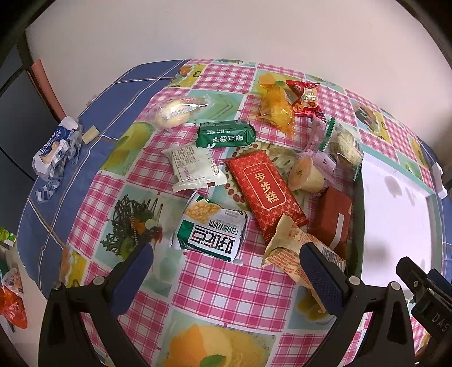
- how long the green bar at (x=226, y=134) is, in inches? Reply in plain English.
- The estimate for the length of the green bar at (x=226, y=134) is 3.0 inches.
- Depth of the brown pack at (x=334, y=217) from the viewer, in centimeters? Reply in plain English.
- The depth of the brown pack at (x=334, y=217) is 16.7 centimeters.
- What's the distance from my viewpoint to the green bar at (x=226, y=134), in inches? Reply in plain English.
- The estimated depth of the green bar at (x=226, y=134) from the camera is 8.3 inches.
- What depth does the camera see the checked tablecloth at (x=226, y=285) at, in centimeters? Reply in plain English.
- The checked tablecloth at (x=226, y=285) has a depth from the camera of 16.3 centimeters.
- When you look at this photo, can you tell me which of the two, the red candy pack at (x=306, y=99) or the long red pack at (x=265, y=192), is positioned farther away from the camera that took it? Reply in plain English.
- Of the pair the red candy pack at (x=306, y=99) and the long red pack at (x=265, y=192), the one farther out is the red candy pack.
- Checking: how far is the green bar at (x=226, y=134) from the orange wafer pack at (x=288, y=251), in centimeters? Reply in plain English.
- A straight line from the green bar at (x=226, y=134) to the orange wafer pack at (x=288, y=251) would be 15.5 centimeters long.
